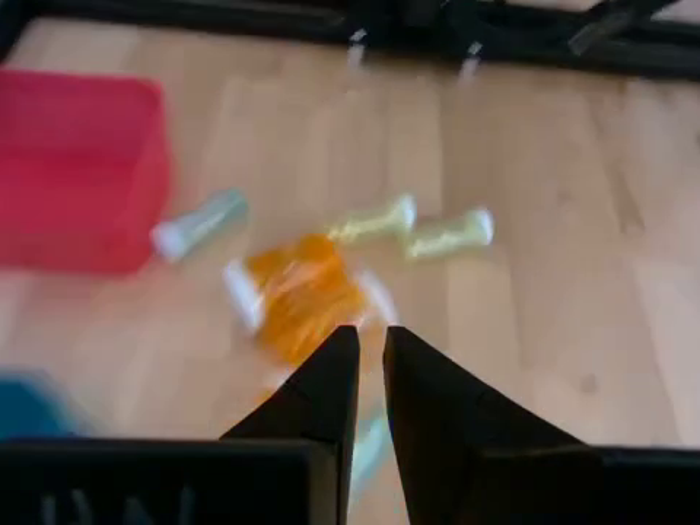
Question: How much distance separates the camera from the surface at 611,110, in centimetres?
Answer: 43.8 centimetres

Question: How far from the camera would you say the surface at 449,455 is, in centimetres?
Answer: 6.5 centimetres

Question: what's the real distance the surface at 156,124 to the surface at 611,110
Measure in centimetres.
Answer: 39.1 centimetres

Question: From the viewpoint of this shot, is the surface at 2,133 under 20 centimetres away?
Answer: No

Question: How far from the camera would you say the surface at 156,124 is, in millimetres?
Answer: 302 millimetres

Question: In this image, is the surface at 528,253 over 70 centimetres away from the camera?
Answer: No

